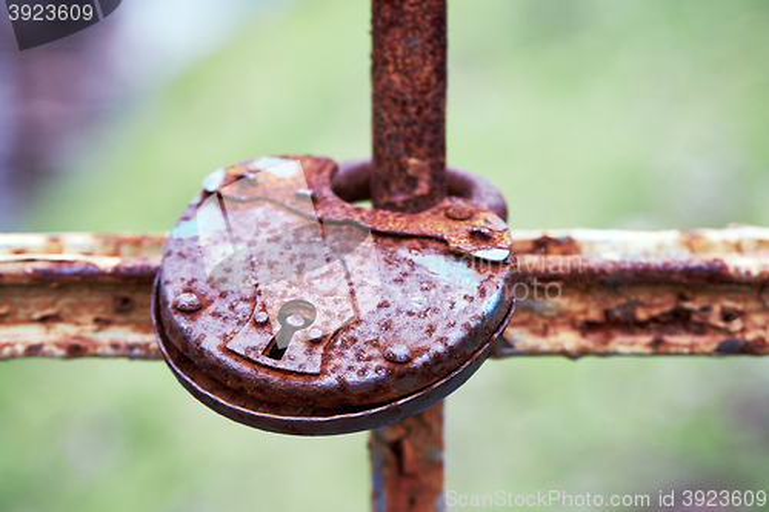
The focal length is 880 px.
<question>What's the biggest dimension of the keyhole, in cm? Number only.</question>
<answer>1.5</answer>
<question>width of the rusty padlock, in cm? Number only.</question>
<answer>8.1</answer>
<question>Estimate how far the keyhole at <289, 326> lies from the rusty padlock at <328, 295> in the physical scene. Use cm. Number only.</question>
<answer>1.3</answer>
